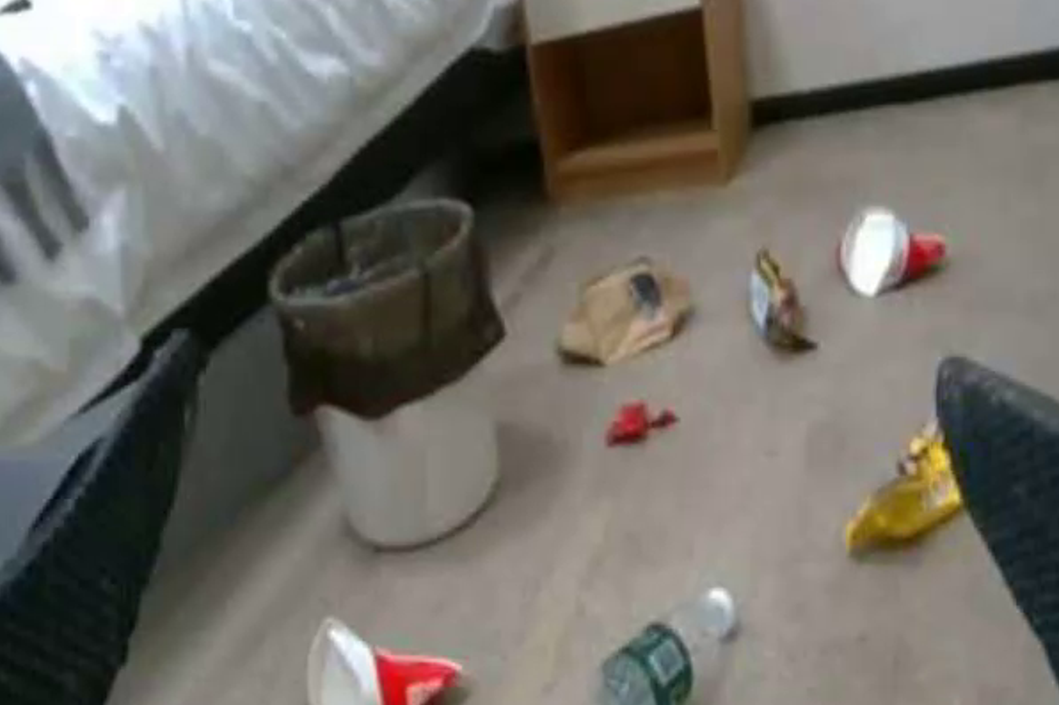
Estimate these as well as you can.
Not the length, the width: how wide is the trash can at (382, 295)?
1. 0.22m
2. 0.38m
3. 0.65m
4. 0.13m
1
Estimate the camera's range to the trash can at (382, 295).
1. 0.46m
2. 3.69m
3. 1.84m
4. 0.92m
4
